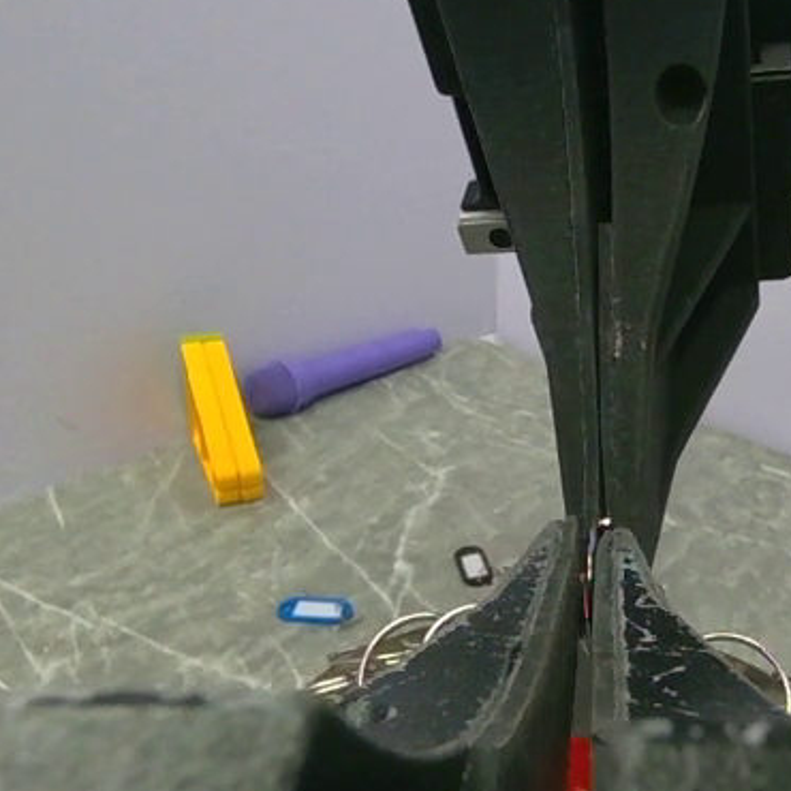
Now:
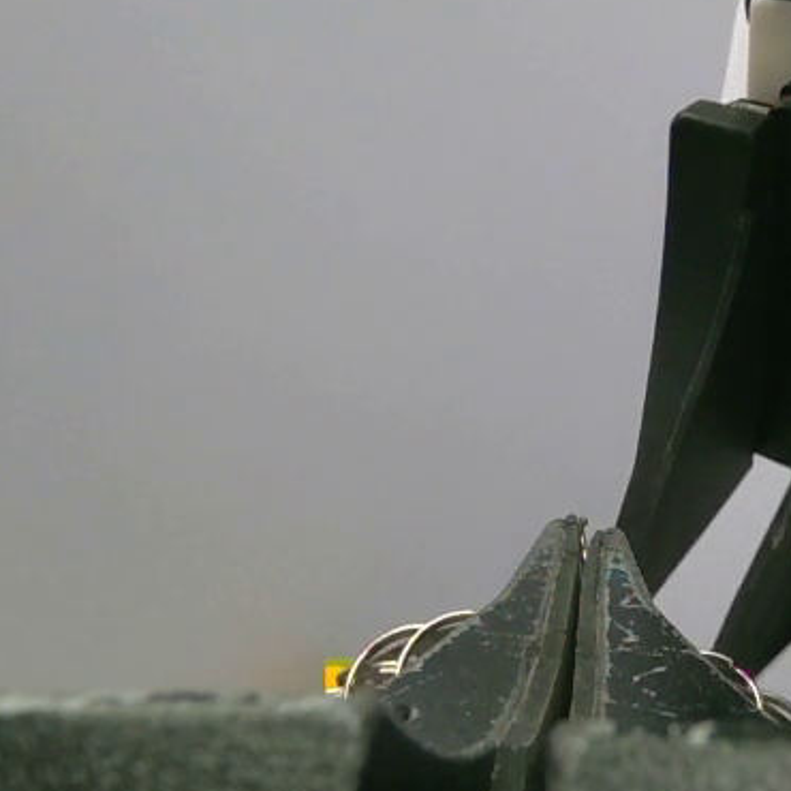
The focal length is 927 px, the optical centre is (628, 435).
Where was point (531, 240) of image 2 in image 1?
out of view
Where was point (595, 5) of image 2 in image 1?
out of view
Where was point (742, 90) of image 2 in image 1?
out of view
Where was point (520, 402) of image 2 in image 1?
[337, 26]
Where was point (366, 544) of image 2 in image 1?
[194, 209]
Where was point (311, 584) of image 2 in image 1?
[142, 261]
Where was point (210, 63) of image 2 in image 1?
out of view
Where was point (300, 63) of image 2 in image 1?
out of view
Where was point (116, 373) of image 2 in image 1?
out of view
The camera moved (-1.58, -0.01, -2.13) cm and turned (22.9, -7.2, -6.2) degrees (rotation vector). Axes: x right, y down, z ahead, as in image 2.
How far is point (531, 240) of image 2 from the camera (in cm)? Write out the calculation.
Match in image 1: out of view, so can't triangulate
Estimated depth ≈ 88.1 cm
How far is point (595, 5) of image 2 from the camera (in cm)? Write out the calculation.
Match in image 1: out of view, so can't triangulate
Estimated depth ≈ 88.3 cm
